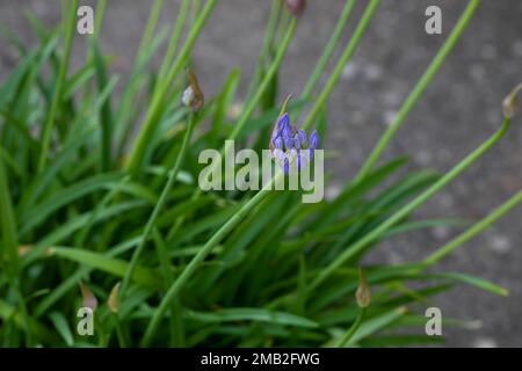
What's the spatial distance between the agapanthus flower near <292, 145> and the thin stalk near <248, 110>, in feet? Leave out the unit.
1.4

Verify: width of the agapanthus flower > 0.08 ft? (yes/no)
yes

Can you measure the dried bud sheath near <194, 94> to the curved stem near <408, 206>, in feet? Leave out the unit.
1.2

